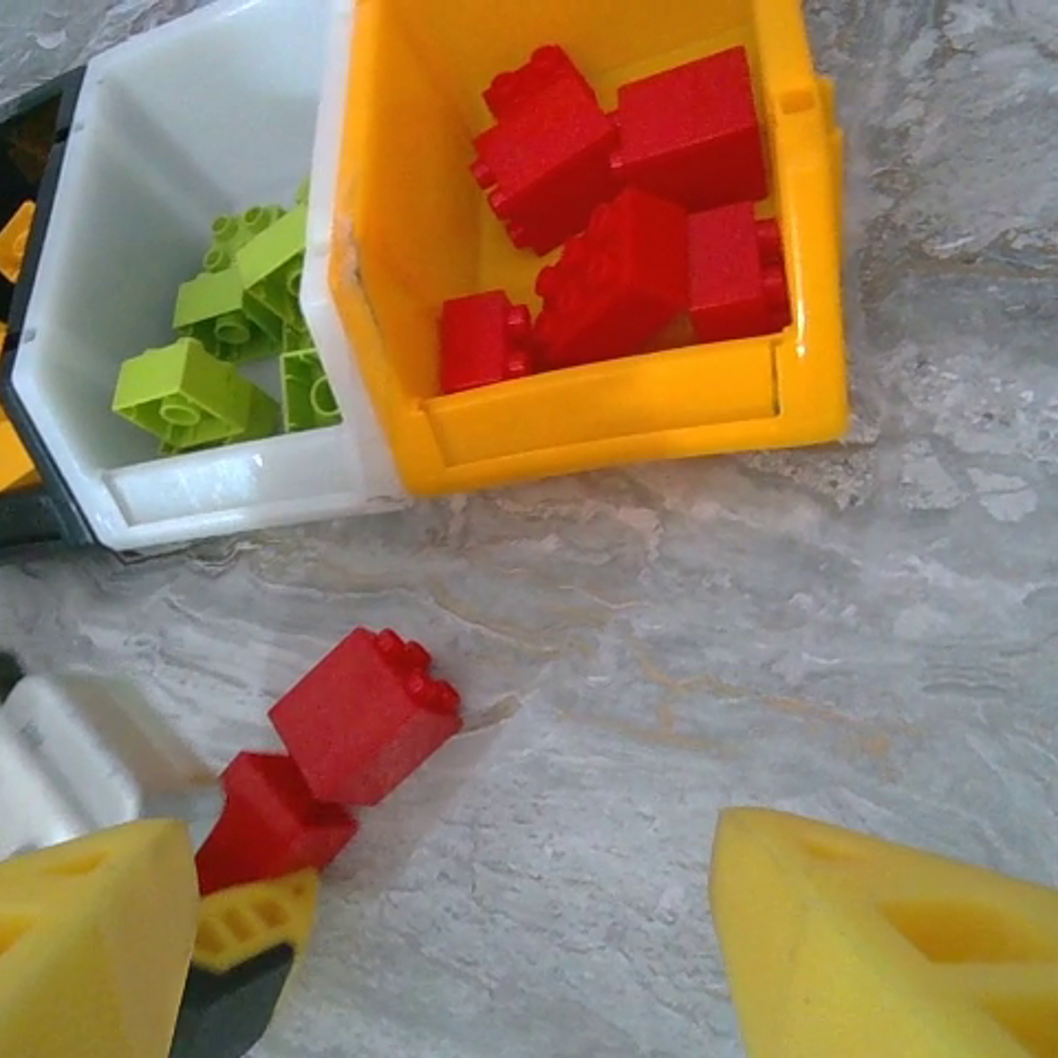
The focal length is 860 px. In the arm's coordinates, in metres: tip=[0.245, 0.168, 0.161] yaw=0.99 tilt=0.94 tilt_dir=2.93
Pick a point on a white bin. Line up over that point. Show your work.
White bin: pixel (199, 115)
Going straight down, the gripper lands at: (717, 880)
Gap right in the picture ≈ -0.146 m
Gap up in the picture ≈ 0.280 m
Picture right, in the arm's axes = (cos(yaw), sin(yaw)) = (cos(0.99), sin(0.99)) = (0.549, 0.836)
Picture up, in the arm's axes = (-sin(yaw), cos(yaw)) = (-0.836, 0.549)
Move = gap right × picture right + gap up × picture up = -0.146 × (0.549, 0.836) + 0.280 × (-0.836, 0.549) = (-0.314, 0.032) m
Goal = tip + move = (0.245, 0.168) + (-0.314, 0.032) = (-0.069, 0.200) m
Distance to move = √((-0.314)² + 0.032²) = 0.316 m
Lined up before the move (within 0.02 m)? 0.316 ≥ 0.02, so no
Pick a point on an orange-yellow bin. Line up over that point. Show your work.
Orange-yellow bin: pixel (419, 241)
Going straight down, the gripper lands at: (717, 880)
Gap right in the picture ≈ -0.052 m
Gap up in the picture ≈ 0.179 m
Picture right, in the arm's axes = (cos(yaw), sin(yaw)) = (cos(0.99), sin(0.99)) = (0.549, 0.836)
Picture up, in the arm's axes = (-sin(yaw), cos(yaw)) = (-0.836, 0.549)
Move = gap right × picture right + gap up × picture up = -0.052 × (0.549, 0.836) + 0.179 × (-0.836, 0.549) = (-0.178, 0.055) m
Goal = tip + move = (0.245, 0.168) + (-0.178, 0.055) = (0.067, 0.223) m
Distance to move = √((-0.178)² + 0.055²) = 0.186 m
Lined up before the move (within 0.02 m)? 0.186 ≥ 0.02, so no
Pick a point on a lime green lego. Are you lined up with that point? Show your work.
Lime green lego: pixel (184, 395)
Going straight down, the gripper lands at: (717, 880)
Gap right in the picture ≈ -0.134 m
Gap up in the picture ≈ 0.146 m
Picture right, in the arm's axes = (cos(yaw), sin(yaw)) = (cos(0.99), sin(0.99)) = (0.549, 0.836)
Picture up, in the arm's axes = (-sin(yaw), cos(yaw)) = (-0.836, 0.549)
Move = gap right × picture right + gap up × picture up = -0.134 × (0.549, 0.836) + 0.146 × (-0.836, 0.549) = (-0.196, -0.032) m
Goal = tip + move = (0.245, 0.168) + (-0.196, -0.032) = (0.049, 0.136) m
Distance to move = √((-0.196)² + (-0.032)²) = 0.199 m
Lined up (within 0.02 m)? 0.199 ≥ 0.02, so no
